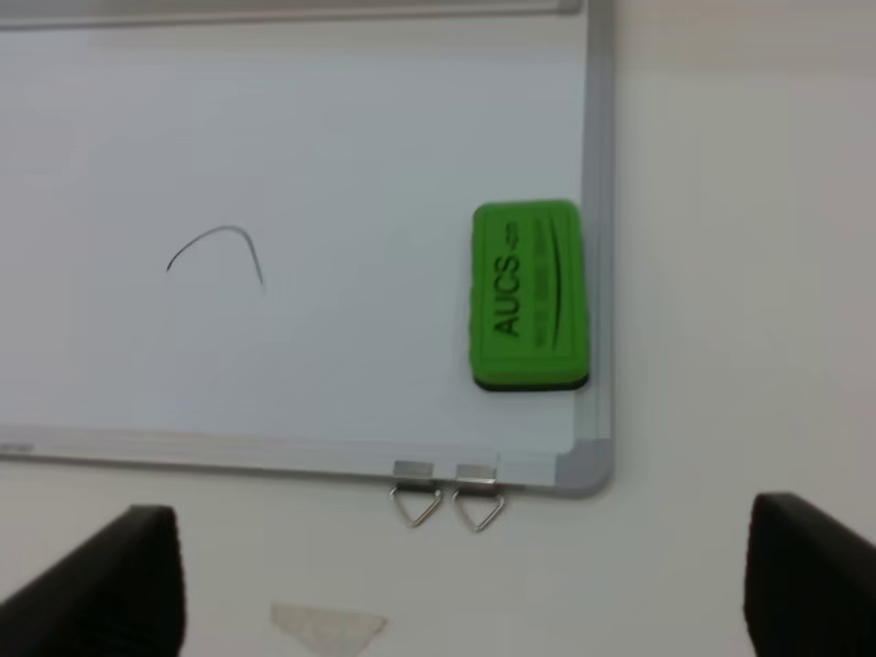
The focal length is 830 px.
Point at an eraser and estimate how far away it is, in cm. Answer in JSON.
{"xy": [530, 293], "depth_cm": 43.3}
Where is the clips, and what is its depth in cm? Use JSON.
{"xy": [477, 474], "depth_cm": 39.8}
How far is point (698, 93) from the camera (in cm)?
52.7
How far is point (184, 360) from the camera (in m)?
0.462
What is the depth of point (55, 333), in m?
0.482
